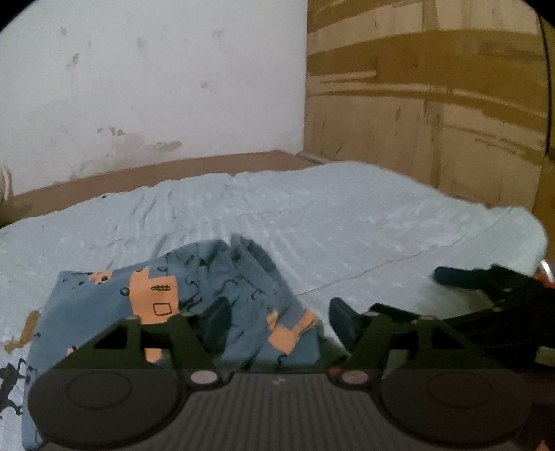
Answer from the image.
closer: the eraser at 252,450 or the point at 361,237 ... eraser not found
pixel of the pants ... 194,291
